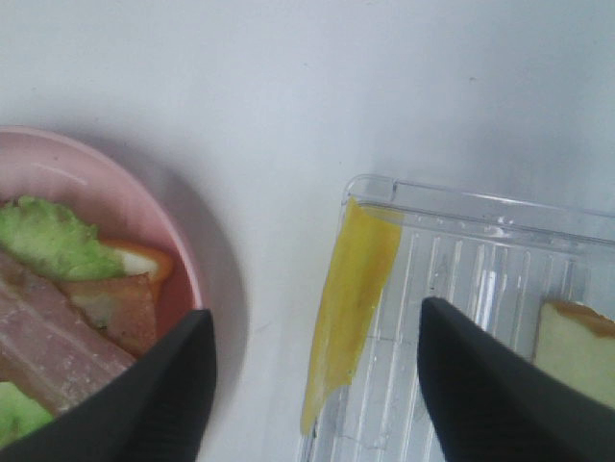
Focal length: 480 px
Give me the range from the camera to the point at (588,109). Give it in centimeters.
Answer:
25.1 cm
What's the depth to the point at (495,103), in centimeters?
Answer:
25.3 cm
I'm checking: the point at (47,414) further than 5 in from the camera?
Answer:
yes
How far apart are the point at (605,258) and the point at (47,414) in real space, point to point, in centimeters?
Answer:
28.3 cm
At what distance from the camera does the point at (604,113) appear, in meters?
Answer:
0.250 m
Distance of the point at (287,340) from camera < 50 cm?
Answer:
yes
